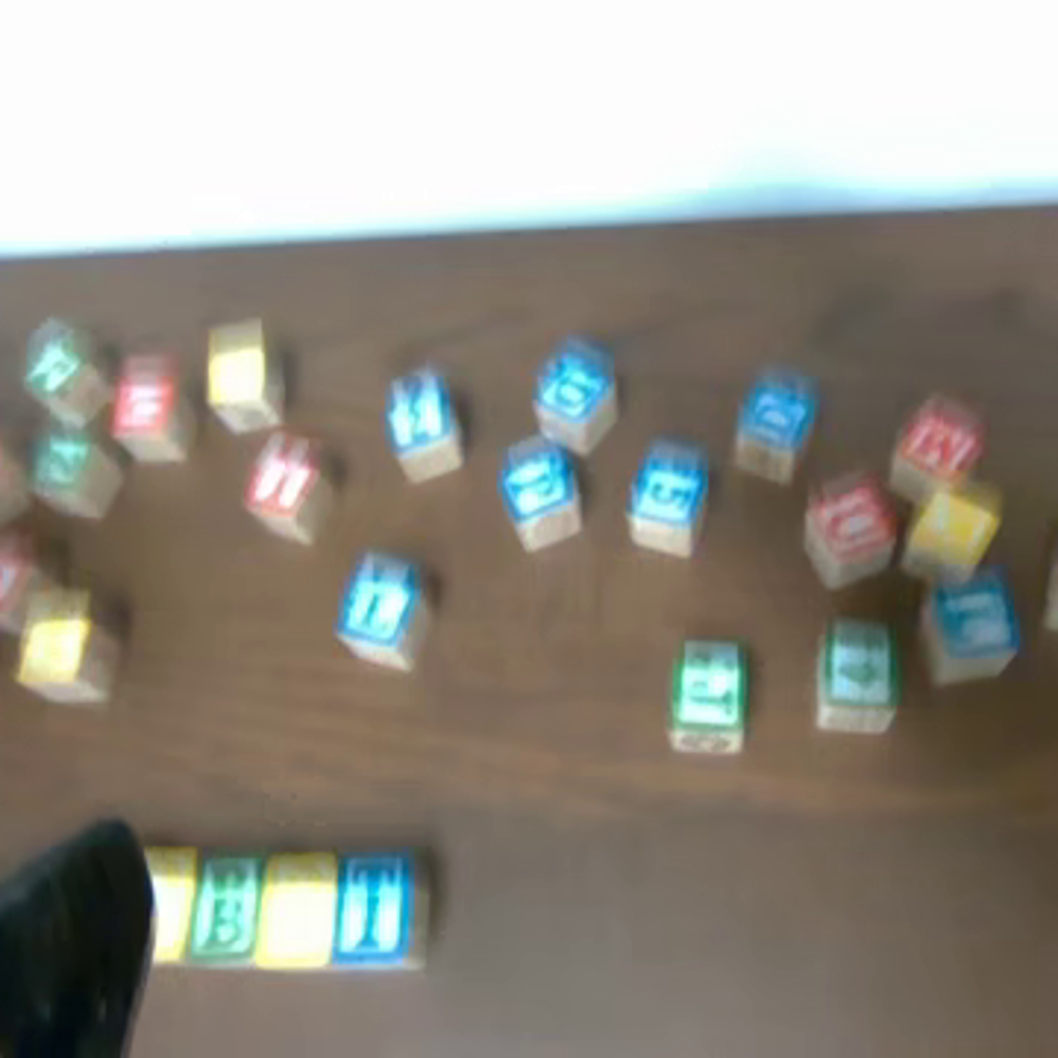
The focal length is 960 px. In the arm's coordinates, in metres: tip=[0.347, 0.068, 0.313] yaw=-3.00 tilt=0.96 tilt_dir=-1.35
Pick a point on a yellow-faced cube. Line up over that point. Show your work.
Yellow-faced cube: pixel (956, 518)
Spot straight below the gripper: (698, 1029)
Error right in the image ≈ 0.124 m
Error up in the image ≈ 0.202 m
Image right, in the arm's axes = (cos(yaw), sin(yaw)) = (cos(-3.00), sin(-3.00)) = (-0.990, -0.141)
Image up, in the arm's axes = (-sin(yaw), cos(yaw)) = (0.141, -0.990)
Move = error right × image right + error up × image up = 0.124 × (-0.990, -0.141) + 0.202 × (0.141, -0.990) = (-0.094, -0.217) m
New position = tip + move = (0.347, 0.068) + (-0.094, -0.217) = (0.253, -0.149) m
Length of the move = √((-0.094)² + (-0.217)²) = 0.236 m
Lined up before moving (within 0.02 m)? 0.236 ≥ 0.02, so no
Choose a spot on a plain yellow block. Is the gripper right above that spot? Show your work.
Plain yellow block: pixel (304, 871)
Spot straight below the gripper: (698, 1029)
Error right in the image ≈ -0.157 m
Error up in the image ≈ 0.055 m
Image right, in the arm's axes = (cos(yaw), sin(yaw)) = (cos(-3.00), sin(-3.00)) = (-0.990, -0.141)
Image up, in the arm's axes = (-sin(yaw), cos(yaw)) = (0.141, -0.990)
Move = error right × image right + error up × image up = -0.157 × (-0.990, -0.141) + 0.055 × (0.141, -0.990) = (0.163, -0.032) m
New position = tip + move = (0.347, 0.068) + (0.163, -0.032) = (0.510, 0.036) m
Length of the move = √(0.163² + (-0.032)²) = 0.166 m
Lined up (within 0.02 m)? 0.166 ≥ 0.02, so no
